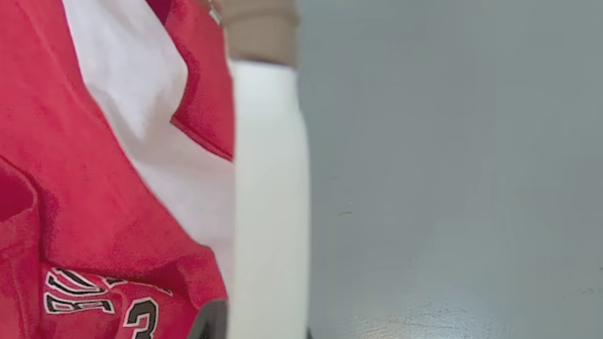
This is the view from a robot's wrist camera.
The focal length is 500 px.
Of the spot at pixel (x=5, y=284) and the spot at pixel (x=555, y=242), which lies nearer to the camera?
a: the spot at pixel (x=555, y=242)
b: the spot at pixel (x=5, y=284)
b
Of the spot at pixel (x=453, y=66) and the spot at pixel (x=119, y=121), which lies nearer to the camera?
a: the spot at pixel (x=119, y=121)
b: the spot at pixel (x=453, y=66)
a
Camera-to-spot at pixel (x=390, y=110) range?
a: 0.646 meters
b: 0.154 meters
c: 0.249 meters
d: 0.401 meters
d
Tell me the distance from the viewpoint to the spot at pixel (x=320, y=51).
a: 0.405 meters
b: 0.850 meters
a
Say the depth of the spot at pixel (x=475, y=336).
a: 0.394 meters
b: 0.555 meters
a
Kindly provide the distance between the spot at pixel (x=453, y=66) and the spot at pixel (x=475, y=336).
a: 0.208 meters
b: 0.313 meters
c: 0.139 meters
a
